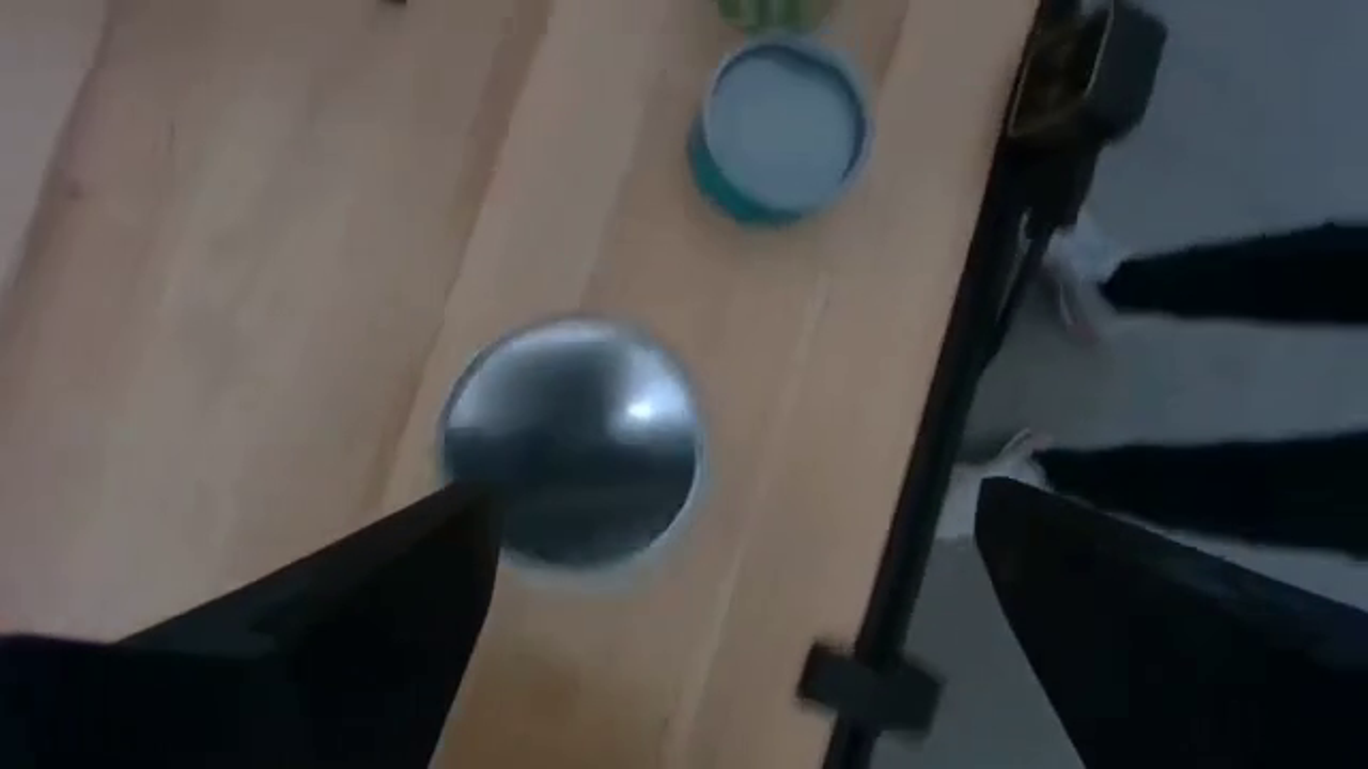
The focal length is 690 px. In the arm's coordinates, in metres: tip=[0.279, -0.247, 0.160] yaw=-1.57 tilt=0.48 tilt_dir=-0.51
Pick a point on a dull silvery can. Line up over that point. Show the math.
Dull silvery can: pixel (571, 445)
Going straight down, the gripper lands at: (664, 485)
Offset right in the picture ≈ -0.023 m
Offset up in the picture ≈ 0.010 m
Picture right, in the arm's axes = (cos(yaw), sin(yaw)) = (cos(-1.57), sin(-1.57)) = (0.001, -1.000)
Picture up, in the arm's axes = (-sin(yaw), cos(yaw)) = (1.000, 0.001)
Move = offset right × picture right + offset up × picture up = -0.023 × (0.001, -1.000) + 0.010 × (1.000, 0.001) = (0.010, 0.023) m
Goal = tip + move = (0.279, -0.247) + (0.010, 0.023) = (0.289, -0.224) m
Length of the move = √(0.010² + 0.023²) = 0.025 m
Lined up before the move (within 0.02 m)? 0.025 ≥ 0.02, so no
